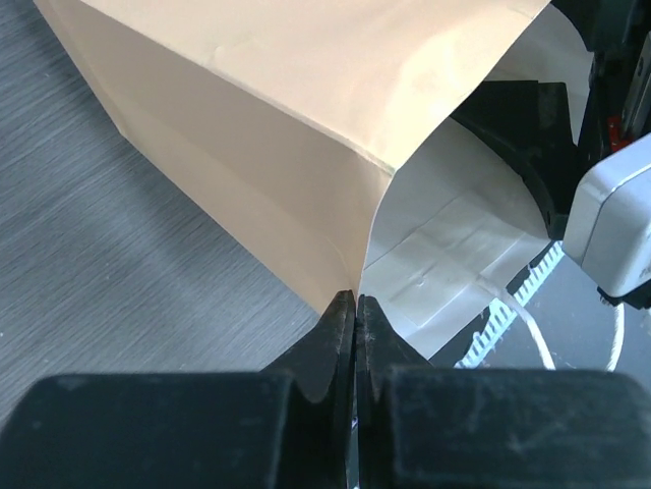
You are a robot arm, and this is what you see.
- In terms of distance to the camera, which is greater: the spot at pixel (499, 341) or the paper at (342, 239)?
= spot at pixel (499, 341)
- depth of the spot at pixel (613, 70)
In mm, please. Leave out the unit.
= 167
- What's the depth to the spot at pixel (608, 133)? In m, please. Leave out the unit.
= 0.165
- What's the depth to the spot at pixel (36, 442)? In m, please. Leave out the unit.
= 0.032
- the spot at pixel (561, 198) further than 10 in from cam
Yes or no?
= no
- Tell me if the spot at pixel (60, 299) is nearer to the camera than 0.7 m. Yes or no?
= yes
